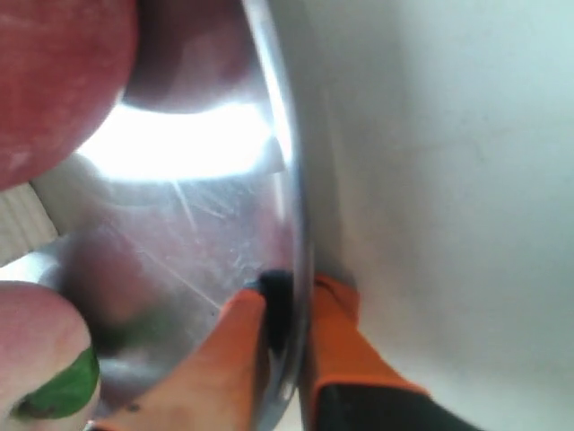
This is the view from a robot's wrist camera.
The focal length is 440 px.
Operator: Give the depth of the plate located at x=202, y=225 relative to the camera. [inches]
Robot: The camera is 5 in from the plate located at x=202, y=225.
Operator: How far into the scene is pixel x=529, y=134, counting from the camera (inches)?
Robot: Its depth is about 3 in.
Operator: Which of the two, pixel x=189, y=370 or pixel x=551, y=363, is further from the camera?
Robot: Farther: pixel x=551, y=363
